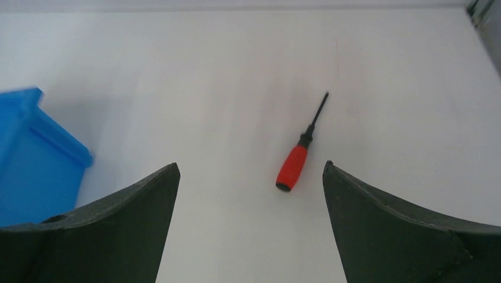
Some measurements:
<question>Relative to the black shaft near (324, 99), does the gripper go toward or away from it when sliding slightly right in the camera's view?
1: away from 2: toward</question>
<answer>2</answer>
<question>Which way, right or left, would I slide the gripper in a photo edit to move it away from the black shaft?
1: left 2: right</question>
<answer>1</answer>
